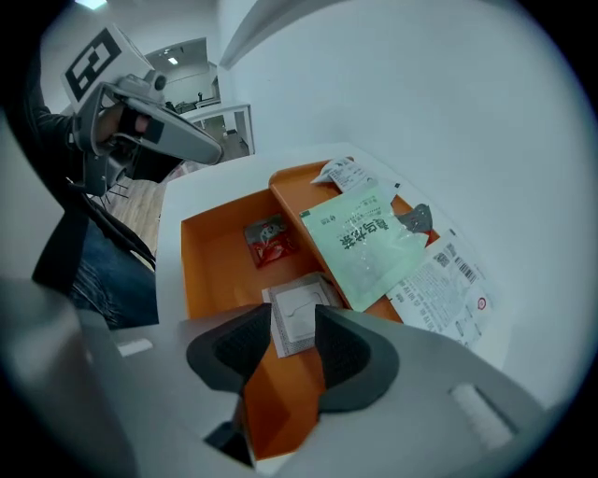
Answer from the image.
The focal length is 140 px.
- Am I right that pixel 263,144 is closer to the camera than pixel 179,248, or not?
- no
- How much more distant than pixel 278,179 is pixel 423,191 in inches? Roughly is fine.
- roughly 6 inches
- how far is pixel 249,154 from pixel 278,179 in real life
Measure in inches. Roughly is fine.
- roughly 89 inches
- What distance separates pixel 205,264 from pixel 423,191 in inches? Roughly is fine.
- roughly 21 inches
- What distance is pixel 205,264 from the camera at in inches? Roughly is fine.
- roughly 6 inches
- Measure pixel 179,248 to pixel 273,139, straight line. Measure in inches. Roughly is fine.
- roughly 48 inches
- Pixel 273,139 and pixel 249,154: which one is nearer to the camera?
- pixel 273,139
